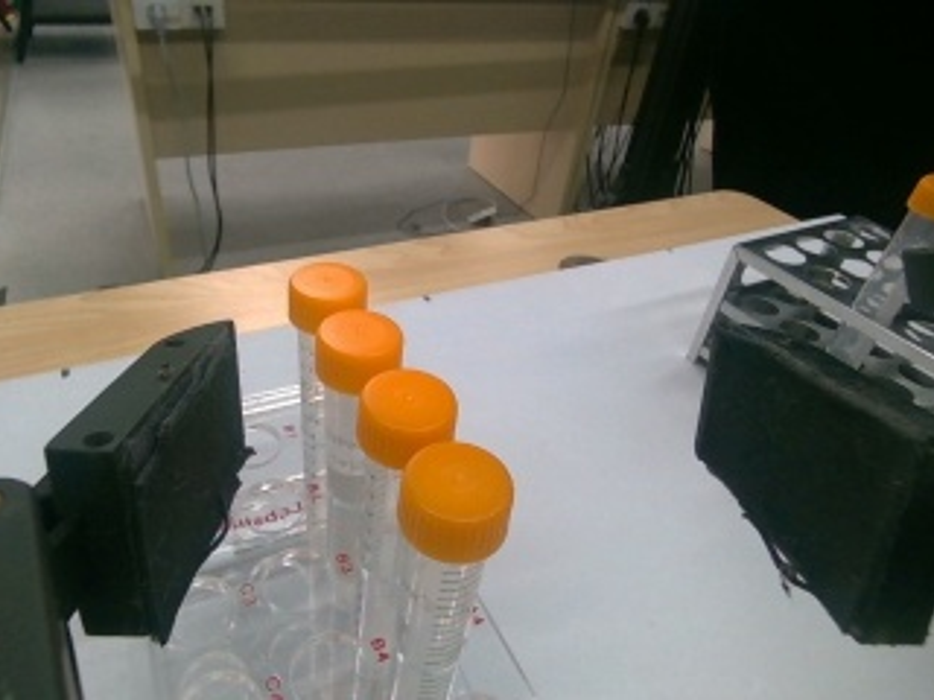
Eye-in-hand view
**Would you mind estimating how wide the orange cap @ [453, 503] is? I need it in m. Answer in a sentence.**
A gripper closing on the orange cap @ [453, 503] needs an opening of about 0.020 metres.

